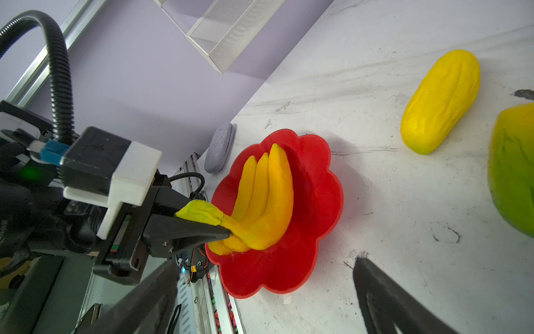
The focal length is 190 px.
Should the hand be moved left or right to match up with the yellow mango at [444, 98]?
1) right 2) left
1
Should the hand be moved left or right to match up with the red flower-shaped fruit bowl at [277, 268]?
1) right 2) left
1
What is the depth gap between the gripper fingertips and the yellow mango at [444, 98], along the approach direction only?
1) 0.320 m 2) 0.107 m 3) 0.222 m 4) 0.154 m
4
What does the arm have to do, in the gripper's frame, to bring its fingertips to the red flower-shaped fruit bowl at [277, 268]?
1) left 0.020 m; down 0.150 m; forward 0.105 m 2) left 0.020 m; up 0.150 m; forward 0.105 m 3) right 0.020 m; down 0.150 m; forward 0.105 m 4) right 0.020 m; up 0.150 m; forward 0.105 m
3
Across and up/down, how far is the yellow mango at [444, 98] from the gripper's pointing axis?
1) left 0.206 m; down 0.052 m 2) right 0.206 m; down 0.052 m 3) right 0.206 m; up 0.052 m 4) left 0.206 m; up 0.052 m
3
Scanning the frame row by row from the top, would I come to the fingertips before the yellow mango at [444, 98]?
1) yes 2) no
2
